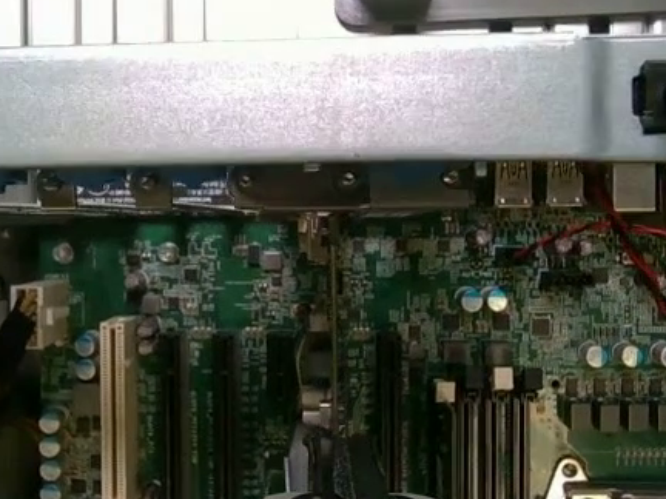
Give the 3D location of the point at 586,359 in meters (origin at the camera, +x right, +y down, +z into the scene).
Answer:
(0.092, 0.040, 0.228)

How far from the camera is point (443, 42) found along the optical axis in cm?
7.9

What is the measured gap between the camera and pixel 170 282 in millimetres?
233

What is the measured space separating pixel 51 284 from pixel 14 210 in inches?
3.45

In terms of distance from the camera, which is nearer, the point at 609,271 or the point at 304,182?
the point at 304,182

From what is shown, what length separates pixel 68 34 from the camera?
244 mm

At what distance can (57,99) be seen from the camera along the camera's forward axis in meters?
0.079

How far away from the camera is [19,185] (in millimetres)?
123

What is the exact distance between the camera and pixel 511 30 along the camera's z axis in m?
0.250

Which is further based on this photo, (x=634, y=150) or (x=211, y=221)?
(x=211, y=221)

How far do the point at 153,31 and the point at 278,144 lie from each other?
19.4cm

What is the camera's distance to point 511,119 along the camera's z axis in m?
0.080

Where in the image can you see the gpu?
(338, 362)

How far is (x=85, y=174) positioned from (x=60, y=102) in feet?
0.107

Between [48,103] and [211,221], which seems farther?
[211,221]

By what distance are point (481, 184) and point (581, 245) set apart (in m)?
0.042

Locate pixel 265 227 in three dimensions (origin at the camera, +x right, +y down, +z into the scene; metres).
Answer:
(-0.026, -0.009, 0.233)

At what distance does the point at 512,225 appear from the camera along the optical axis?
231 mm
